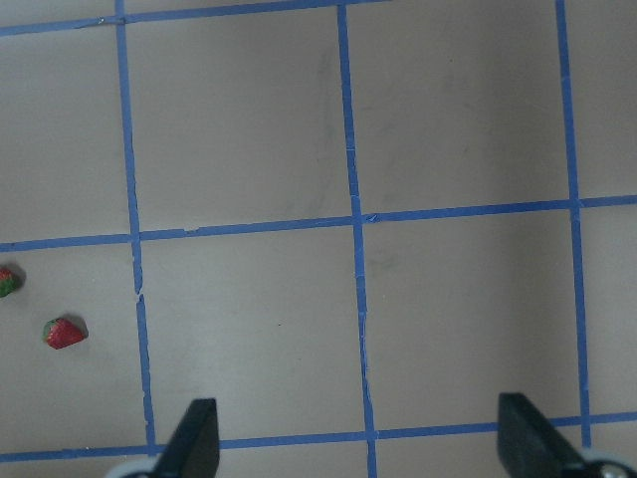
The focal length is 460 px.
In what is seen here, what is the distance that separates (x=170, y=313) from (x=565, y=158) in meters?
0.460

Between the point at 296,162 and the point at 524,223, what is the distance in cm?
25.5

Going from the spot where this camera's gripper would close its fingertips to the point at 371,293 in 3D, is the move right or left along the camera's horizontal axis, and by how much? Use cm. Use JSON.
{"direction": "right", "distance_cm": 4.4}

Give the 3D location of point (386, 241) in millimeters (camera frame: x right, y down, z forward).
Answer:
(72, 1, 502)

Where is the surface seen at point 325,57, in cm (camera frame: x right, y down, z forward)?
(0.6, -19.7, 49.6)

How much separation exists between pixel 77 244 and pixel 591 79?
1.919 feet

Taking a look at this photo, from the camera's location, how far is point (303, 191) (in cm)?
50.1

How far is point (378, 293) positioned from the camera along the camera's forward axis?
0.504 meters

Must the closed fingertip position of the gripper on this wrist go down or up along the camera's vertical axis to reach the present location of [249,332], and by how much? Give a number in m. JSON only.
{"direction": "down", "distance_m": 0.043}

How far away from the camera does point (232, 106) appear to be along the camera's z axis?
1.637 ft

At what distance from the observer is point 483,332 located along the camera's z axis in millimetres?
504

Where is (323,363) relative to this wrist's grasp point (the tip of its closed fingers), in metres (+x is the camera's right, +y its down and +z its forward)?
(-0.008, 0.078, 0.347)

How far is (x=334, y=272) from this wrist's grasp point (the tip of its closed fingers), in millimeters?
344

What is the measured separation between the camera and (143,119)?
0.501 m

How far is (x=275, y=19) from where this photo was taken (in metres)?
0.495

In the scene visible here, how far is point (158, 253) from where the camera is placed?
1.659 ft

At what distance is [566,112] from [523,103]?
0.157ft

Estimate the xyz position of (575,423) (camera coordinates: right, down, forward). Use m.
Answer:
(0.281, 0.201, 0.506)

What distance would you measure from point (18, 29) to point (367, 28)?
0.379m

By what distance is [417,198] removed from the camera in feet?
1.640

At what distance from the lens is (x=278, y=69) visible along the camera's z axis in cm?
49.7

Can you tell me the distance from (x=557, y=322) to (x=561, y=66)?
27.5 centimetres
